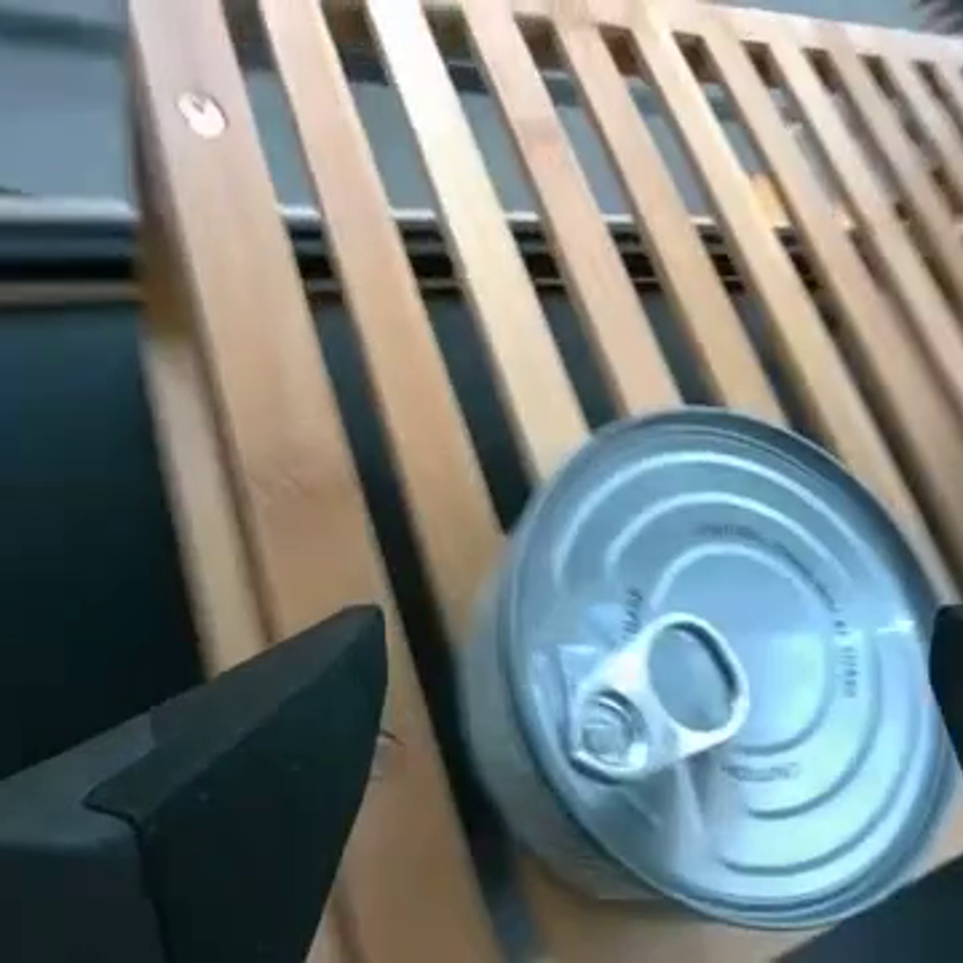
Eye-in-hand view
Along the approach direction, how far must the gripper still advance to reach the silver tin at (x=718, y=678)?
Approx. 23 millimetres.
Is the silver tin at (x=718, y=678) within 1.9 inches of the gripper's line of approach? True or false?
True.
